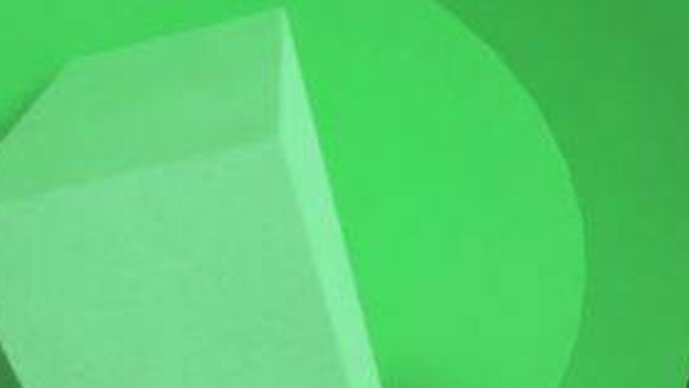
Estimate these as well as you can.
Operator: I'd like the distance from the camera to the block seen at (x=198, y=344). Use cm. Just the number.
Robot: 6.8
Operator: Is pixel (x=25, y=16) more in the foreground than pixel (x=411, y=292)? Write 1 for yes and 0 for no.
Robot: 1
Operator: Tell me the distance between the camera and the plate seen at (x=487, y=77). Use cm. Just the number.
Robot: 10.5
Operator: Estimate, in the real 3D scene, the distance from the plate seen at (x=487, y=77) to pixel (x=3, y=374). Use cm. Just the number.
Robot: 8.4
